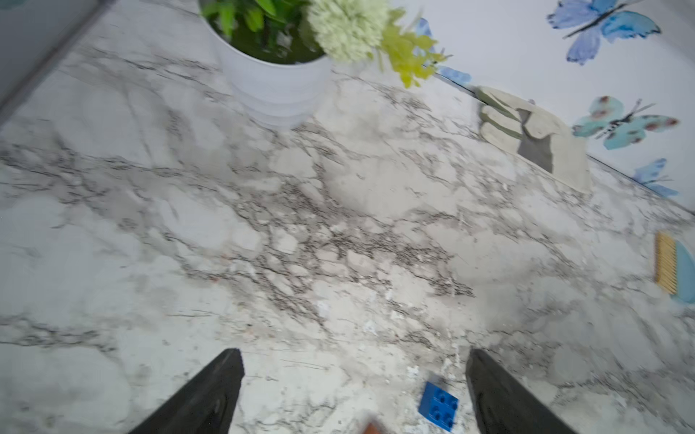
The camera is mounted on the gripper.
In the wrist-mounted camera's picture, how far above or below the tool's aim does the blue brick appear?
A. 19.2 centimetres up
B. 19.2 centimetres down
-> B
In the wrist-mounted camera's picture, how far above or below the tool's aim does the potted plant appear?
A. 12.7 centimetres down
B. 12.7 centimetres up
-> B
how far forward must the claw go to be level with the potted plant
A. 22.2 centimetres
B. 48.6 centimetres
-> A
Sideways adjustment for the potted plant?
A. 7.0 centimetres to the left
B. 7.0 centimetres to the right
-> A
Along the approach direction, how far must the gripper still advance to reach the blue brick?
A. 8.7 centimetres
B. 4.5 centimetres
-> A
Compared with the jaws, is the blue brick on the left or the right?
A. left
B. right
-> B
